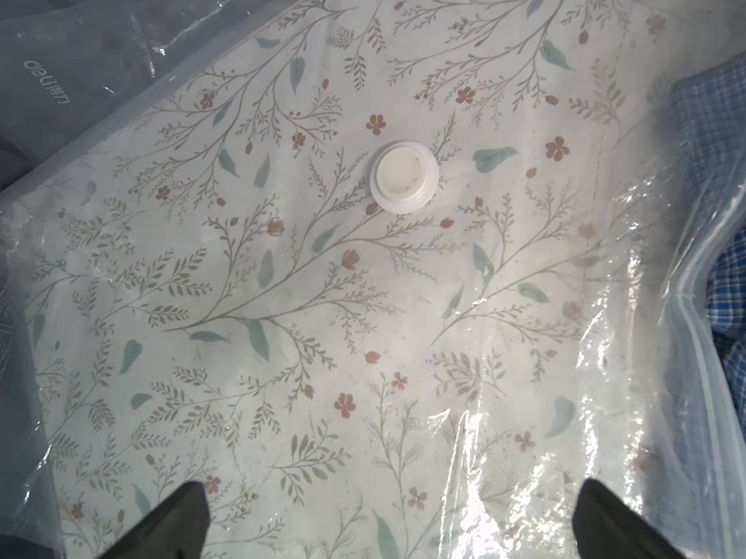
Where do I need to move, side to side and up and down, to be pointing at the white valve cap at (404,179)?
Right by 13 mm, up by 23 mm.

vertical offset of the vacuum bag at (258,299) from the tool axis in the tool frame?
Down by 65 mm.

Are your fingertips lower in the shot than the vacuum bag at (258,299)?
Yes.

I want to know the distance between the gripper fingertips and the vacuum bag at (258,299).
Roughly 250 mm.

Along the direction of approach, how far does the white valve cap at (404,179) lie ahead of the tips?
Roughly 241 mm.

